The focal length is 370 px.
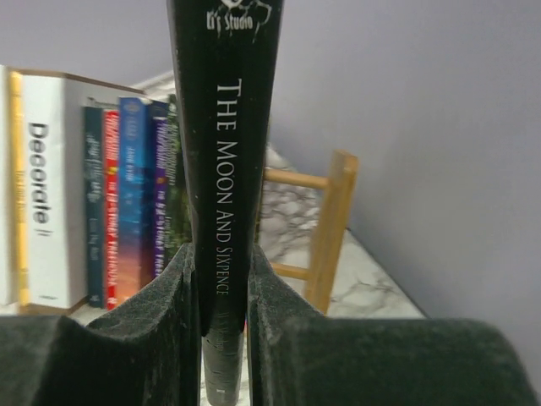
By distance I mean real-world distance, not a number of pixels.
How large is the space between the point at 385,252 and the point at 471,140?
22.9 cm

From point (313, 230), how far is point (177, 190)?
28.4 centimetres

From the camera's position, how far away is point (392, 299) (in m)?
0.504

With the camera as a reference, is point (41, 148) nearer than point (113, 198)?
Yes

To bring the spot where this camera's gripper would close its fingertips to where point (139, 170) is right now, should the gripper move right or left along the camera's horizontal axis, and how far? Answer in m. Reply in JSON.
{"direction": "left", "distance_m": 0.094}

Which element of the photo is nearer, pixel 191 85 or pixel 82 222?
pixel 191 85

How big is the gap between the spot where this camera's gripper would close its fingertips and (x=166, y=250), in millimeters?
193

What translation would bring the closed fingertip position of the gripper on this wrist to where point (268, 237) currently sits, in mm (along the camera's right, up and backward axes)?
(14, -30, -391)

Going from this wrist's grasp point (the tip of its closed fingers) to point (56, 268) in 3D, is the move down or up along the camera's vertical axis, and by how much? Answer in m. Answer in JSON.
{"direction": "down", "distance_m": 0.040}

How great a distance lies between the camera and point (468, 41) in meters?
0.310

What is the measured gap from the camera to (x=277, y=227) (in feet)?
1.804

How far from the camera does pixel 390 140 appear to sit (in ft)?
1.429

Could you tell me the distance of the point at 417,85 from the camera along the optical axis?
0.370 metres

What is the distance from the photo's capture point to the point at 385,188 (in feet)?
1.579

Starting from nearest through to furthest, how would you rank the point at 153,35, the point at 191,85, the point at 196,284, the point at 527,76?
the point at 191,85 → the point at 196,284 → the point at 527,76 → the point at 153,35

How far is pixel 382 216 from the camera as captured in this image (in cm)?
51.1

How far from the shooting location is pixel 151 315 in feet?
0.248

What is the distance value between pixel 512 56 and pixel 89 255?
394 mm

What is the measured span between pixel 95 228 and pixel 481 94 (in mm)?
362

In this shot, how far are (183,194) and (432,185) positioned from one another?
271 mm

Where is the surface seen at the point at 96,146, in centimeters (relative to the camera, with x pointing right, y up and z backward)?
(-15.6, 5.1, -31.7)

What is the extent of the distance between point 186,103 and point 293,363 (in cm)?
5.3

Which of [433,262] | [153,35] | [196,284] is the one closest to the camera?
[196,284]

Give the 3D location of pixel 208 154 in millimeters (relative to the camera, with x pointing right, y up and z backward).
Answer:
(-13, 10, -76)

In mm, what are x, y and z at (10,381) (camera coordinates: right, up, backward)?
(-22, -15, -29)

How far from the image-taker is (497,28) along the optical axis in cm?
29.0

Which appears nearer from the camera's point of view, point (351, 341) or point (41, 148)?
point (351, 341)
